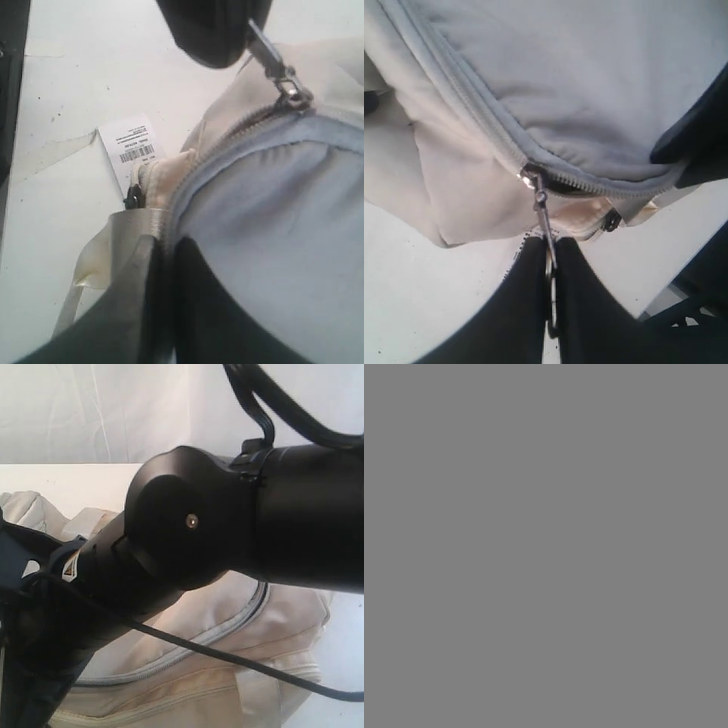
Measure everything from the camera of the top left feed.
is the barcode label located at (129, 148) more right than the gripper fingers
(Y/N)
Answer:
N
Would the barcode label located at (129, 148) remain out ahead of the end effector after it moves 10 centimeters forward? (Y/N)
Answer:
Y
